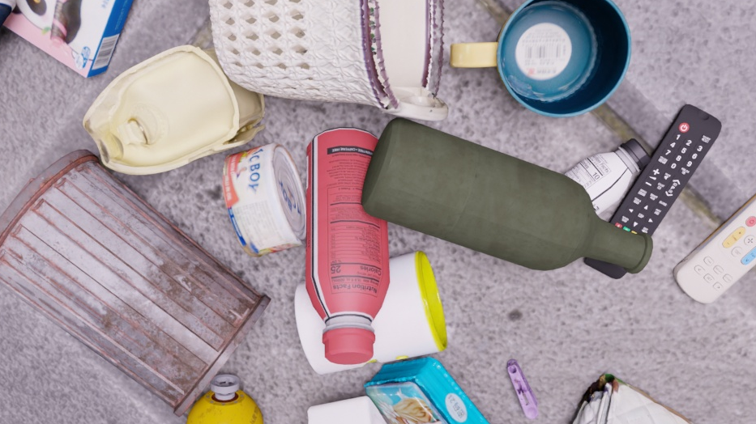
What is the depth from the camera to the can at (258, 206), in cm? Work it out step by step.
Edge pixels: (251, 148), (277, 251)
Physical size across the view ≈ 8.5 cm
Size in pixels = sqrt((277 - 251)^2 + (251 - 148)^2) = 106 px
Focal length ≈ 740 px
Distance = focal length * physical size / size in pixels = 740 * 8.5 / 106 = 59.3 cm
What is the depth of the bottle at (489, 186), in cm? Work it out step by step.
Edge pixels: (369, 162), (650, 256)
Physical size across the view ≈ 21.0 cm
Size in pixels = sqrt((650 - 369)^2 + (256 - 162)^2) = 296 px
Distance = focal length * physical size / size in pixels = 740 * 21.0 / 296 = 52.5 cm
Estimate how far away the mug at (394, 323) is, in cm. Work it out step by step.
Edge pixels: (297, 333), (440, 298)
Physical size across the view ≈ 12.0 cm
Size in pixels = sqrt((440 - 297)^2 + (333 - 298)^2) = 147 px
Distance = focal length * physical size / size in pixels = 740 * 12.0 / 147 = 60.4 cm
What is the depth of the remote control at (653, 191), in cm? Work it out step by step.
Edge pixels: (707, 112), (603, 273)
Physical size across the view ≈ 15.0 cm
Size in pixels = sqrt((707 - 603)^2 + (273 - 112)^2) = 192 px
Distance = focal length * physical size / size in pixels = 740 * 15.0 / 192 = 57.8 cm
